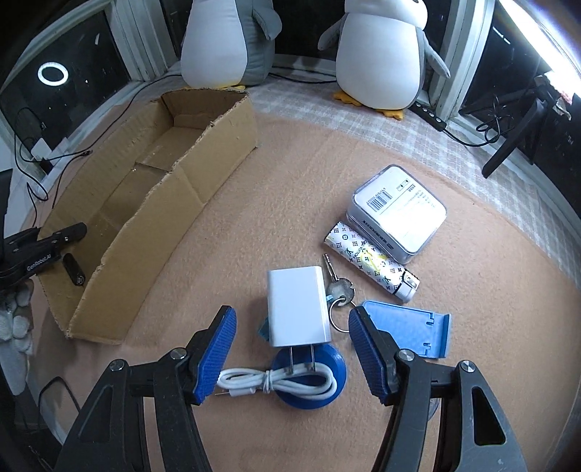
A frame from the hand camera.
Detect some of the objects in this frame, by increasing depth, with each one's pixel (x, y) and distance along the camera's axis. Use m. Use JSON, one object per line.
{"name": "white coiled cable", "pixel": [237, 381], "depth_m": 0.117}
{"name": "white power adapter", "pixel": [298, 313], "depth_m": 0.122}
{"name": "blue round object", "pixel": [326, 354], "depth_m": 0.130}
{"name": "white patterned lighter", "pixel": [393, 276], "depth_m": 0.153}
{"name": "silver key", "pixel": [342, 288], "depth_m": 0.158}
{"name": "cardboard box", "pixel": [138, 194], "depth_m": 0.208}
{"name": "black power strip", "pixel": [428, 115], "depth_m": 0.248}

